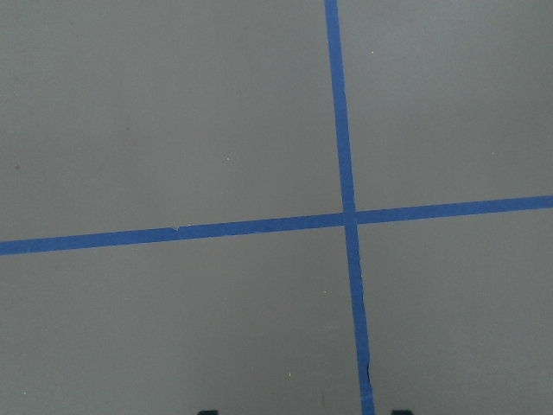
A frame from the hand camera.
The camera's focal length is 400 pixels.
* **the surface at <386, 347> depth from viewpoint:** 31 centimetres
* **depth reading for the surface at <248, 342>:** 31 centimetres
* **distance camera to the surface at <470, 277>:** 32 centimetres
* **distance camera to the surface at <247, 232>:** 31 centimetres
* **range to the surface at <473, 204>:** 32 centimetres
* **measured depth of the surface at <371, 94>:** 32 centimetres
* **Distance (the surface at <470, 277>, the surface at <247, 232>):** 18 centimetres
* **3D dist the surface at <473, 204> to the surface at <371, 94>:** 12 centimetres
